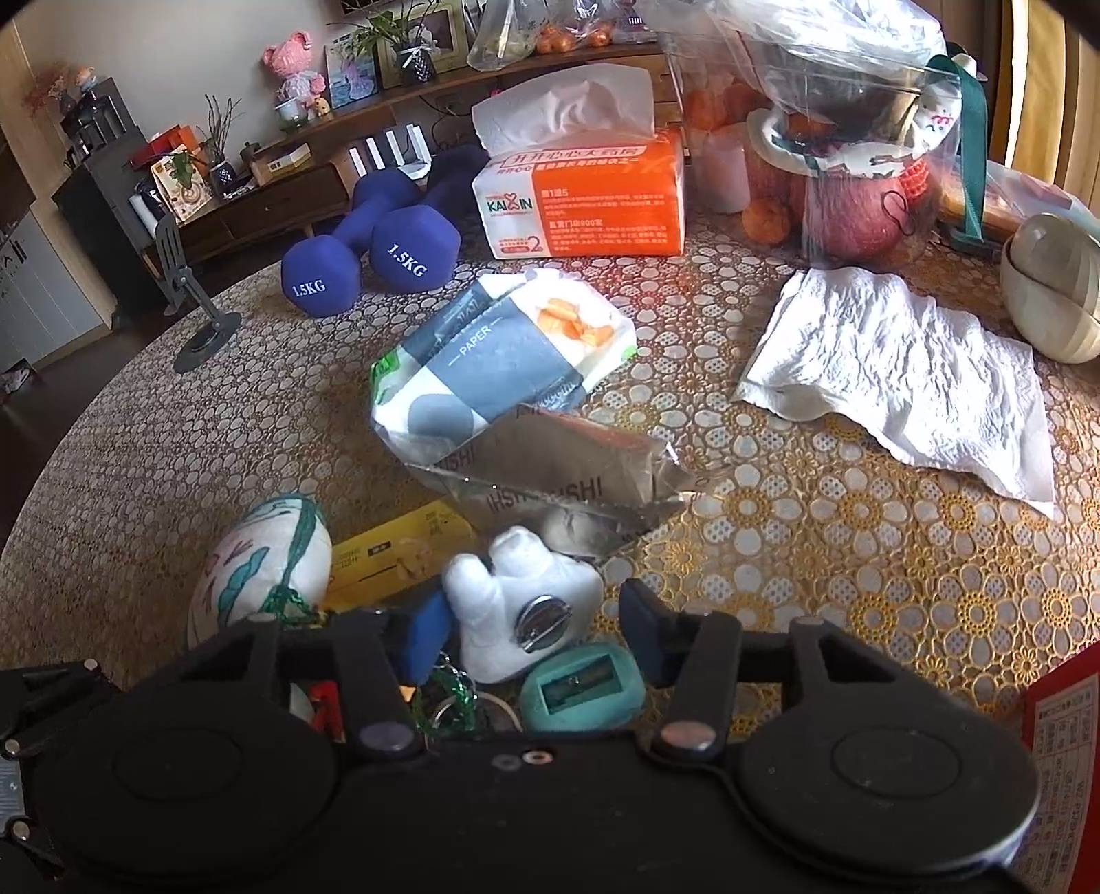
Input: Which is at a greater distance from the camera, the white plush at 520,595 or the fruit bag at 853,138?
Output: The fruit bag
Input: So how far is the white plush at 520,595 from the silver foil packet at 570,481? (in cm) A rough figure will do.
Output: 4 cm
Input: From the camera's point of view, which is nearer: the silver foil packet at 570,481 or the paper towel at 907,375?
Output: The silver foil packet
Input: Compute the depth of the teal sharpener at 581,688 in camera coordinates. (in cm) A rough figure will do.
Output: 14 cm
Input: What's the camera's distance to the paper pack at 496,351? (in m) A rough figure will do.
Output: 0.21 m
